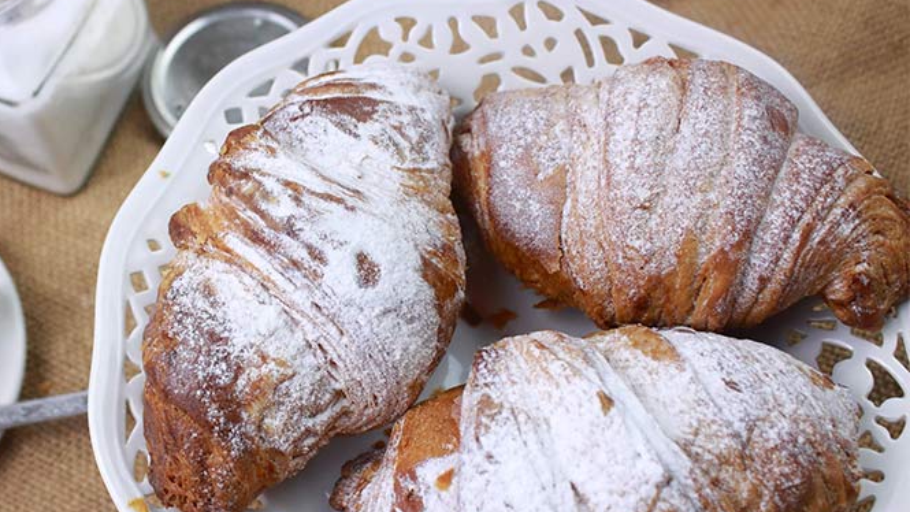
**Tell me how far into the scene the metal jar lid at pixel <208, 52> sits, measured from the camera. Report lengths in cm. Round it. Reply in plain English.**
Roughly 61 centimetres from the viewpoint.

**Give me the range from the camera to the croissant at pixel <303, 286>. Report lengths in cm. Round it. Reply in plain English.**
Maybe 45 centimetres.

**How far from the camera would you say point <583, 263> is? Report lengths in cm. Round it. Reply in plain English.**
Somewhere near 47 centimetres.

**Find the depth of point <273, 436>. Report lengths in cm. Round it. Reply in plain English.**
Point <273, 436> sits about 45 centimetres away.

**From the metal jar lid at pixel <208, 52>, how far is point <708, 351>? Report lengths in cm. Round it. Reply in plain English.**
~24 centimetres

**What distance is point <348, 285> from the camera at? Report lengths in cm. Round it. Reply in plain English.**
Roughly 45 centimetres.

